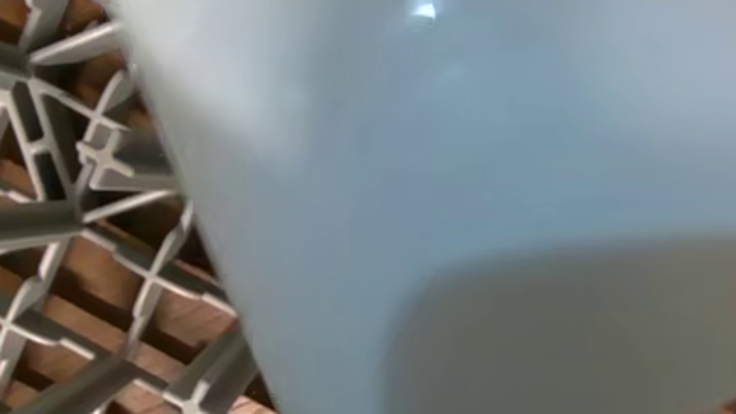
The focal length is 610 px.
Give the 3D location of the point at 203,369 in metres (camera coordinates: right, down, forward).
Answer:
(-0.037, 0.036, 0.130)

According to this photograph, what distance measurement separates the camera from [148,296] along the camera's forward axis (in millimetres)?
200

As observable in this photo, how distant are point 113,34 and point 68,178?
0.050 meters

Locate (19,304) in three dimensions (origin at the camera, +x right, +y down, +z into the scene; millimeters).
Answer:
(-118, 33, 193)

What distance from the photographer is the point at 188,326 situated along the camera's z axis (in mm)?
207

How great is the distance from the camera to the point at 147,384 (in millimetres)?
199

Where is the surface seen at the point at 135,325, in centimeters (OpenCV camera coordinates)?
(-8.1, 4.1, 20.3)

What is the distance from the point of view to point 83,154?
0.635 ft

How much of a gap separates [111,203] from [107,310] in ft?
0.132

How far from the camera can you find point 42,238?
0.566 feet

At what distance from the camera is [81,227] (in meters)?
0.194

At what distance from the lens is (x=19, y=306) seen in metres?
0.193

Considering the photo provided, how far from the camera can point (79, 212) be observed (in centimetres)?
19.6

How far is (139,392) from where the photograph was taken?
21.0 centimetres
